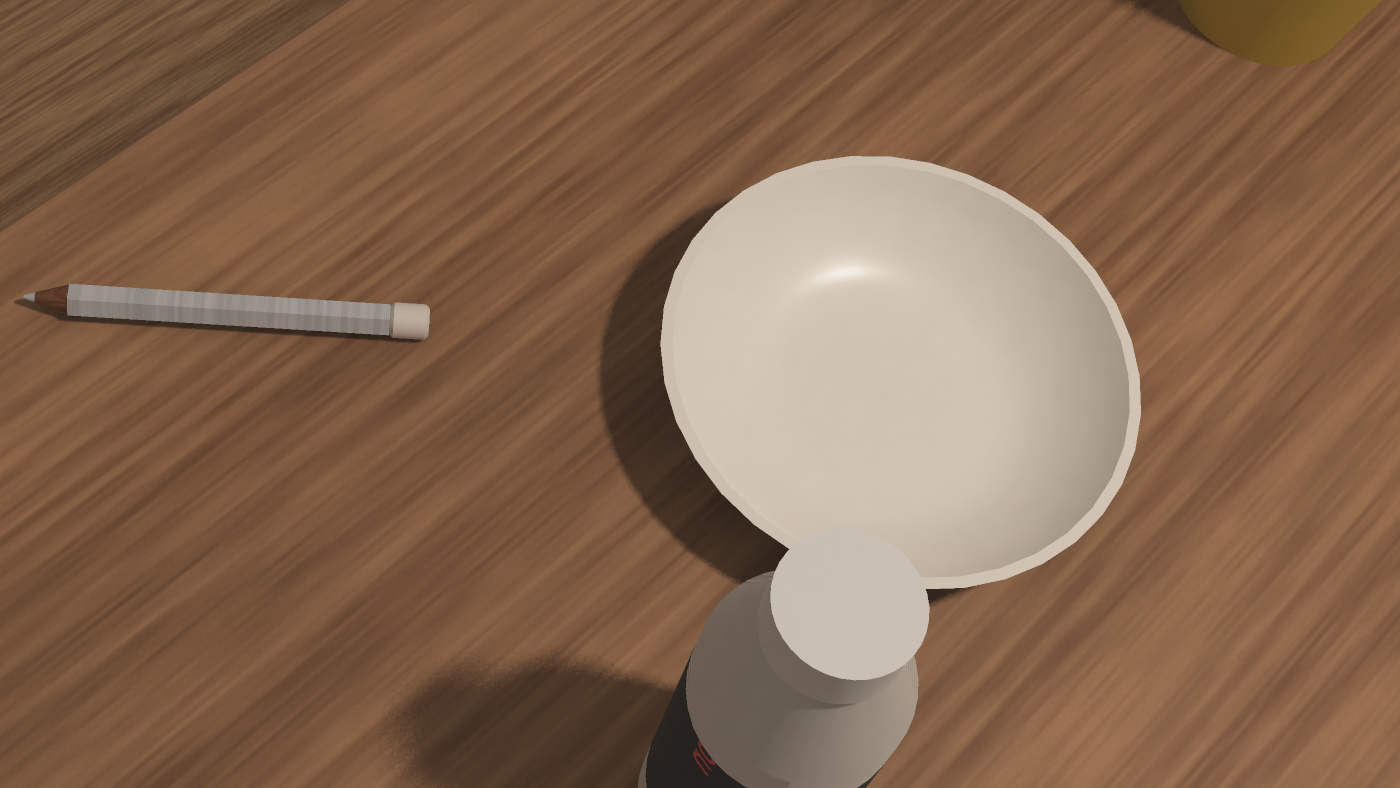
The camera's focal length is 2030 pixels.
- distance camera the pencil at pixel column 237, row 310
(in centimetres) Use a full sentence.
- Seen from the camera, the pencil at pixel column 237, row 310 lies at a depth of 51.0 cm.
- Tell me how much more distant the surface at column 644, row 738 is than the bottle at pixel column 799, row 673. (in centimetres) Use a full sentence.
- The surface at column 644, row 738 is farther from the camera than the bottle at pixel column 799, row 673 by 11.2 cm.
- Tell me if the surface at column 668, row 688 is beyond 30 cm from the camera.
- yes
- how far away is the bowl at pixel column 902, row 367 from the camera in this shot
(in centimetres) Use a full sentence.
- The bowl at pixel column 902, row 367 is at a depth of 53.9 cm.
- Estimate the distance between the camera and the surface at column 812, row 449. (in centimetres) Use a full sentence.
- The camera sees the surface at column 812, row 449 at a depth of 52.3 cm.
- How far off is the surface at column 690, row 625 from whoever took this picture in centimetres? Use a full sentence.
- The distance between the lens and the surface at column 690, row 625 is 49.9 cm.
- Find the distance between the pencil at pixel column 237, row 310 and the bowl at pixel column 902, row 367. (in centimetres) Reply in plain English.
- Straight-line distance, the pencil at pixel column 237, row 310 to the bowl at pixel column 902, row 367: 17.3 cm.
